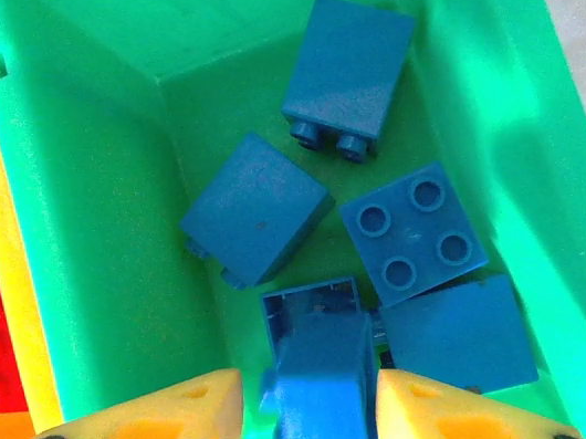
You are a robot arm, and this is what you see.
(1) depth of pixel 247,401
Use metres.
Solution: The depth is 0.163 m.
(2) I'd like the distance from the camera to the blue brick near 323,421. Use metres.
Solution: Close to 0.086 m.
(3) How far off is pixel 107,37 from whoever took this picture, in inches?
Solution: 5.3 in.
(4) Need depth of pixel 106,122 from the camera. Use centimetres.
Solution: Looks like 12.7 cm.
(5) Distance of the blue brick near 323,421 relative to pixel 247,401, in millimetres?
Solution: roughly 86 mm
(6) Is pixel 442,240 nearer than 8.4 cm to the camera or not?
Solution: no
